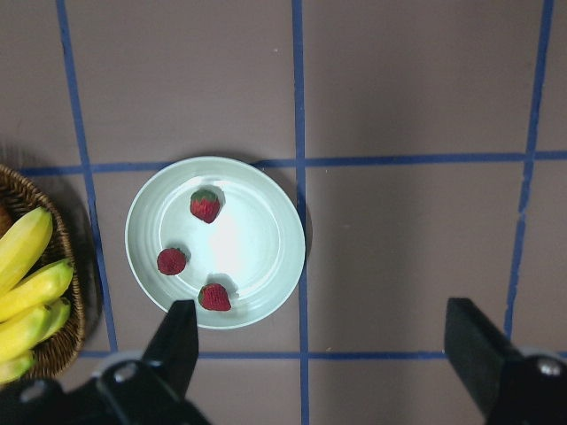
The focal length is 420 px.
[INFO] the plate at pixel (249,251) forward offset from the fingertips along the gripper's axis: 30 centimeters
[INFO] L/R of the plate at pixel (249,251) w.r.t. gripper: Left
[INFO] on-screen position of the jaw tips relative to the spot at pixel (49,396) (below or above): Above
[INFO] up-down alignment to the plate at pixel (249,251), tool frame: 7 centimeters down
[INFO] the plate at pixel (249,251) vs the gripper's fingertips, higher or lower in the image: Higher
